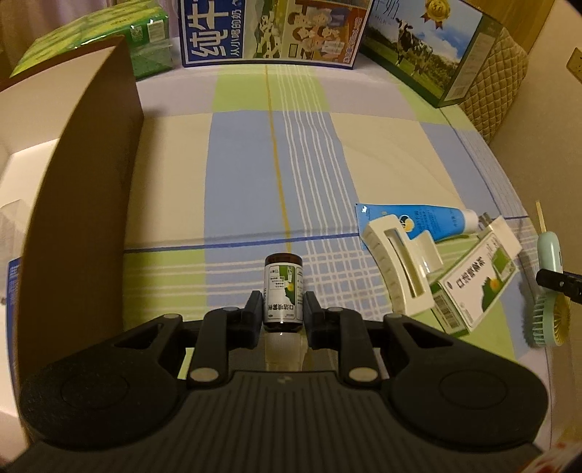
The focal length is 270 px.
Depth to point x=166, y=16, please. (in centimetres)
It's 25.9 centimetres away.
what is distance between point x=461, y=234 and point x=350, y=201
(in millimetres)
About 129 millimetres.
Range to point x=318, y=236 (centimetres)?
The camera is 23.6 centimetres from point x=318, y=236.
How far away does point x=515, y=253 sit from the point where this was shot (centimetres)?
Point x=515, y=253 sits about 22.6 centimetres away.
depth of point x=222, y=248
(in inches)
Close to 8.6 inches.
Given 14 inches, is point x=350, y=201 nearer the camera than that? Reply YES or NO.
YES
